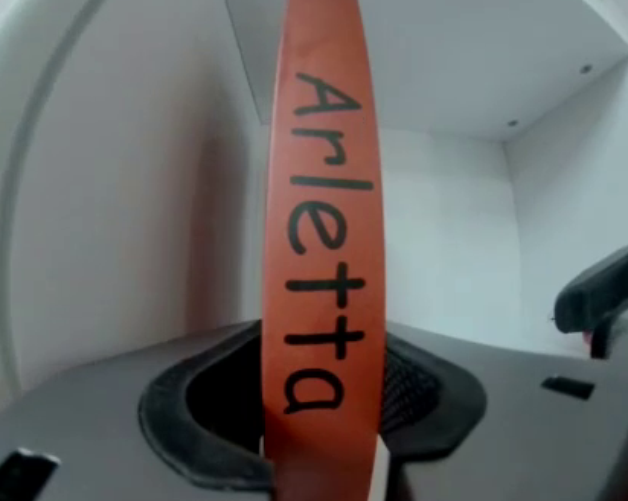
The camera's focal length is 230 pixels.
Input: what is distance of pixel (183, 284) to the camera
(Unit: inches)
Output: 4.2
Input: Give me the range from the camera to the red book at (322, 210). (Unit: inches)
Output: 3.4
Input: Distance of pixel (398, 75) from the lens? (Unit: inches)
Output: 7.2
